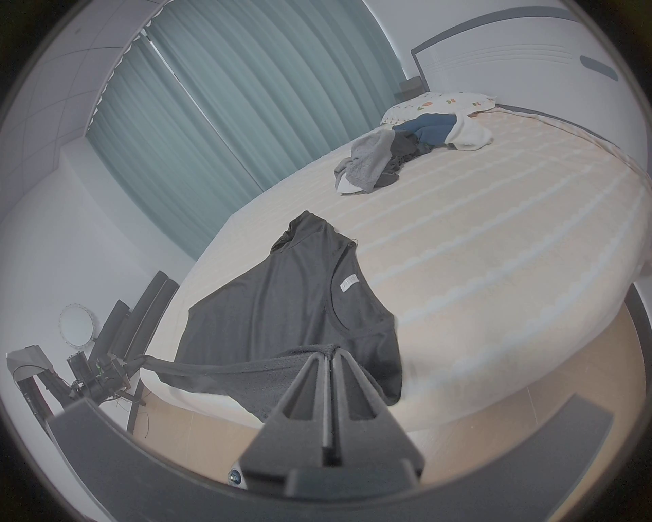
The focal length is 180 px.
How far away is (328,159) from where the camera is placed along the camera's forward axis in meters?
1.01

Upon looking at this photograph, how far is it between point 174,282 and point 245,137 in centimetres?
209.6

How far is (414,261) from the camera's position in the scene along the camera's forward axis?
24.5cm

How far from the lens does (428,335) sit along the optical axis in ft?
0.56

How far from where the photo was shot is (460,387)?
12.2 cm

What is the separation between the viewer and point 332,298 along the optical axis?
10.98 inches

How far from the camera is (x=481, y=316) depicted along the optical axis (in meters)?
0.15

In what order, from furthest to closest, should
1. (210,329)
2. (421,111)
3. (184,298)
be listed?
(184,298) > (421,111) > (210,329)

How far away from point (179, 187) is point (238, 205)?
81.5 cm

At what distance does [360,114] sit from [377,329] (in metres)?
1.73

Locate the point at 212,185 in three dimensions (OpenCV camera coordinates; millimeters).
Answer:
(-1240, -828, 1638)

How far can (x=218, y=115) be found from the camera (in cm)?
116.1

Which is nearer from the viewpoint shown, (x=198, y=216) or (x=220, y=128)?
(x=220, y=128)

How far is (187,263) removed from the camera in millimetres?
2303

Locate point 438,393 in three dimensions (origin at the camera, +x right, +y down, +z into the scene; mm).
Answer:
(112, 131, 129)

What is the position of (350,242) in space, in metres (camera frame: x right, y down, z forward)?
(0.047, -0.034, 0.331)

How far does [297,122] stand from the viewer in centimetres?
127.8

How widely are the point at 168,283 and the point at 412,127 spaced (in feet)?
9.54

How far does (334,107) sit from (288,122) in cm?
41.7

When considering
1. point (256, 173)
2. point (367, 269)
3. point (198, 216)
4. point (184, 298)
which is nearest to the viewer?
point (367, 269)

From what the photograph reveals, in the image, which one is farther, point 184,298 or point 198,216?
point 198,216

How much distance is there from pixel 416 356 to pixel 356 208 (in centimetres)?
35.6

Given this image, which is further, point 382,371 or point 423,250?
point 423,250
